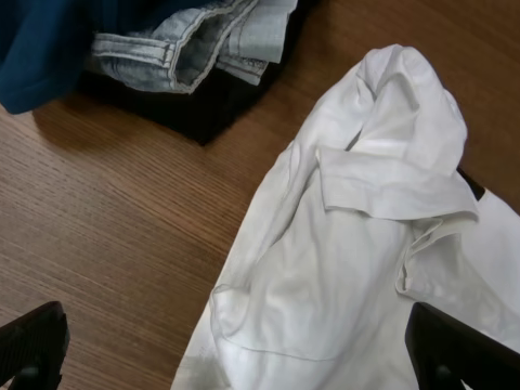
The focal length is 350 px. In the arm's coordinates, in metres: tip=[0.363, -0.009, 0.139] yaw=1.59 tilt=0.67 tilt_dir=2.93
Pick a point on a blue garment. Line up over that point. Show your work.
Blue garment: pixel (30, 36)
Spot straight below the gripper: (199, 286)
Error right in the picture ≈ -0.088 m
Error up in the picture ≈ 0.118 m
Picture right, in the arm's axes = (cos(yaw), sin(yaw)) = (cos(1.59), sin(1.59)) = (-0.019, 1.000)
Picture up, in the arm's axes = (-sin(yaw), cos(yaw)) = (-1.000, -0.019)
Move = error right × picture right + error up × picture up = -0.088 × (-0.019, 1.000) + 0.118 × (-1.000, -0.019) = (-0.116, -0.090) m
Target = tip + move = (0.363, -0.009) + (-0.116, -0.090) = (0.247, -0.099) m
Distance to move = √((-0.116)² + (-0.090)²) = 0.147 m
Lined up to begin with (within 0.02 m)? 0.147 ≥ 0.02, so no
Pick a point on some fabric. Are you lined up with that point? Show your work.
Fabric: pixel (197, 114)
Spot straight below the gripper: (199, 286)
Error right in the picture ≈ -0.006 m
Error up in the picture ≈ 0.113 m
Picture right, in the arm's axes = (cos(yaw), sin(yaw)) = (cos(1.59), sin(1.59)) = (-0.019, 1.000)
Picture up, in the arm's axes = (-sin(yaw), cos(yaw)) = (-1.000, -0.019)
Move = error right × picture right + error up × picture up = -0.006 × (-0.019, 1.000) + 0.113 × (-1.000, -0.019) = (-0.113, -0.008) m
Target = tip + move = (0.363, -0.009) + (-0.113, -0.008) = (0.250, -0.017) m
Distance to move = √((-0.113)² + (-0.008)²) = 0.113 m
Lined up (within 0.02 m)? 0.113 ≥ 0.02, so no
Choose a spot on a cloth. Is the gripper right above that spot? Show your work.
Cloth: pixel (160, 59)
Spot straight below the gripper: (199, 286)
Error right in the picture ≈ -0.028 m
Error up in the picture ≈ 0.116 m
Picture right, in the arm's axes = (cos(yaw), sin(yaw)) = (cos(1.59), sin(1.59)) = (-0.019, 1.000)
Picture up, in the arm's axes = (-sin(yaw), cos(yaw)) = (-1.000, -0.019)
Move = error right × picture right + error up × picture up = -0.028 × (-0.019, 1.000) + 0.116 × (-1.000, -0.019) = (-0.115, -0.030) m
Target = tip + move = (0.363, -0.009) + (-0.115, -0.030) = (0.248, -0.039) m
Distance to move = √((-0.115)² + (-0.030)²) = 0.119 m
Lined up (within 0.02 m)? 0.119 ≥ 0.02, so no
